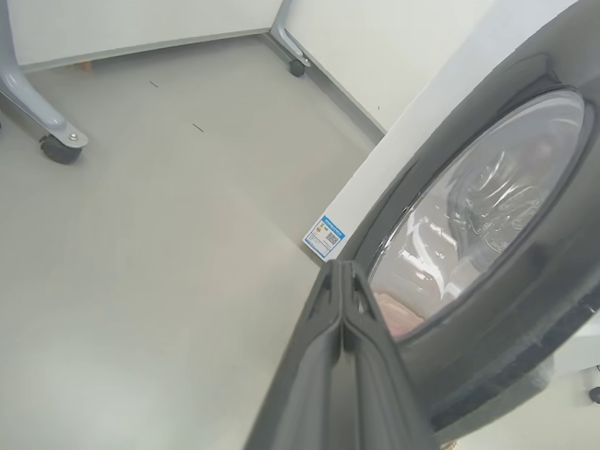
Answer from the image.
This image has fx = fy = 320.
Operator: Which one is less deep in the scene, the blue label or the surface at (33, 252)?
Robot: The surface at (33, 252).
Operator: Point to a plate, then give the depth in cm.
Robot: No plate in this image.
